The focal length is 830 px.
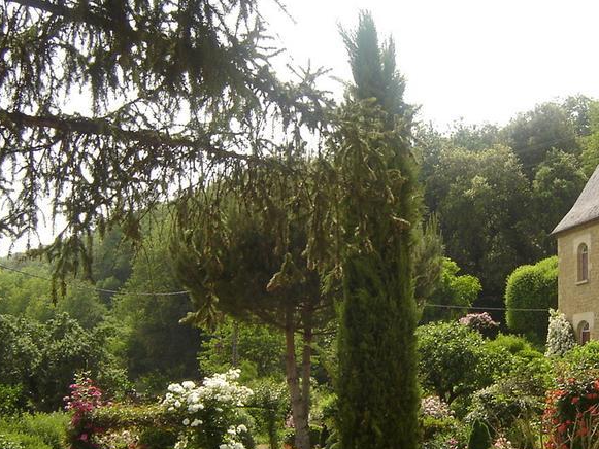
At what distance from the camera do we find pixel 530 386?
520 inches

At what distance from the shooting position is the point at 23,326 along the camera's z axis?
2706 centimetres

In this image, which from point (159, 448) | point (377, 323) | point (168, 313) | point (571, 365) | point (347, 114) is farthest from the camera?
point (168, 313)

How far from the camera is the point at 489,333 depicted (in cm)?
3430

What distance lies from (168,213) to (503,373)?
1559 cm

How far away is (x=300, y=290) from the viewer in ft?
56.2

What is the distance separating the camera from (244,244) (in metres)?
16.1

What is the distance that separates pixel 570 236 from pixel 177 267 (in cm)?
1425

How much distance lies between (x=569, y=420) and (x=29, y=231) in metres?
7.59

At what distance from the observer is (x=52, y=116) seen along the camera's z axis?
4.29 m

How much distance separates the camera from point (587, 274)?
2337cm

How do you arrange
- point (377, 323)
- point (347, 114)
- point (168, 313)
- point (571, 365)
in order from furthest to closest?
point (168, 313)
point (571, 365)
point (377, 323)
point (347, 114)

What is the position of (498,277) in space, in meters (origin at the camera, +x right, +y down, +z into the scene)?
(8.75, 2.33, 35.91)

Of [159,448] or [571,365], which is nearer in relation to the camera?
[571,365]

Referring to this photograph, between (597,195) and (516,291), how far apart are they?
25.2ft

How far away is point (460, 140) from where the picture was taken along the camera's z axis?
42878mm

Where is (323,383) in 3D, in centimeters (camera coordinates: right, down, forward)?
(82, 547, 2816)

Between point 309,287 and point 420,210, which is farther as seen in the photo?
point 309,287

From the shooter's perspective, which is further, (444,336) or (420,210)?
(444,336)

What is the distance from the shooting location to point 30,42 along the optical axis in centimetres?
443

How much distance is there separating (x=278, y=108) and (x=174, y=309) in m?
32.3

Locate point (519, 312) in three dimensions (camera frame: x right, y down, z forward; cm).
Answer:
(815, 327, 3019)

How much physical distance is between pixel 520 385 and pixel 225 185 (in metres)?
9.63
